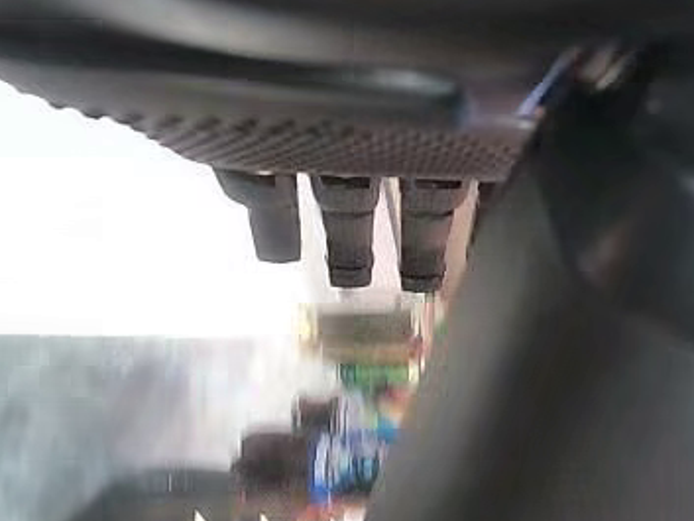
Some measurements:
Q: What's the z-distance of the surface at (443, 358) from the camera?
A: 69 mm
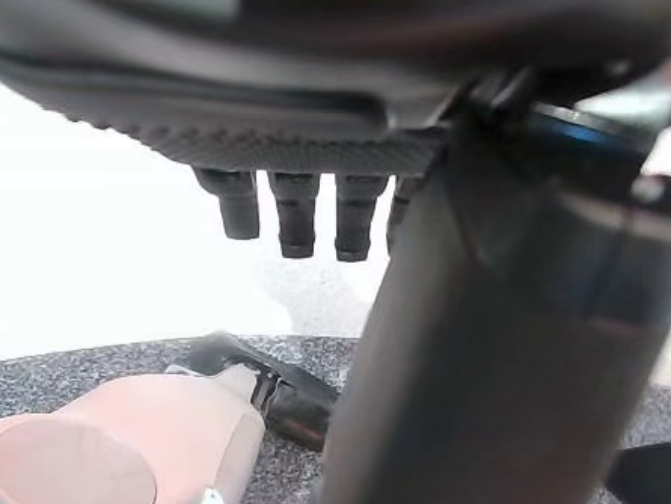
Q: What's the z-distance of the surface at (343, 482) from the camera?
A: 75 mm
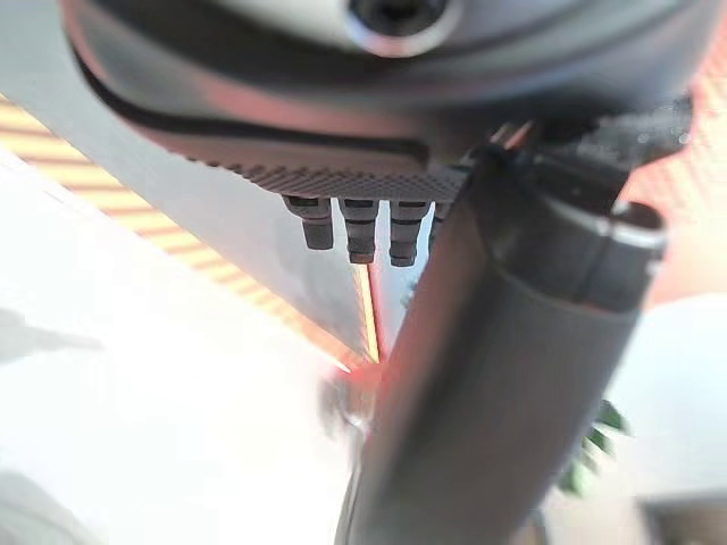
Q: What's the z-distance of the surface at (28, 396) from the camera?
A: 405 mm
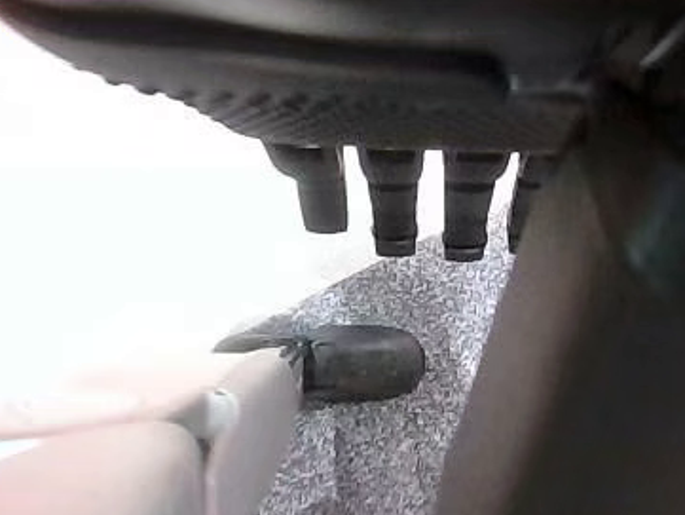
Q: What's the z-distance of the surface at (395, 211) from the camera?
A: 194 mm
